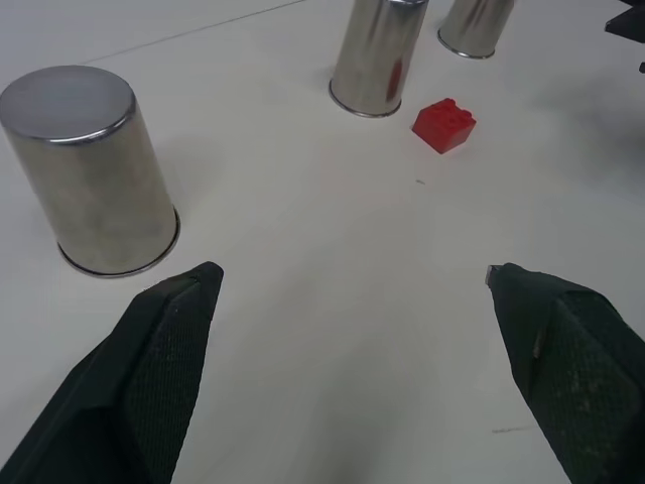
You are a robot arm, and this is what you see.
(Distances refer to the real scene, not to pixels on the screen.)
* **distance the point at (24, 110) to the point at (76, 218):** 45 mm
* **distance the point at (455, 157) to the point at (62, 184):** 243 mm
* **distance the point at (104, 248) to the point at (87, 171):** 46 mm
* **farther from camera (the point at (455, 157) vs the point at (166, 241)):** the point at (455, 157)
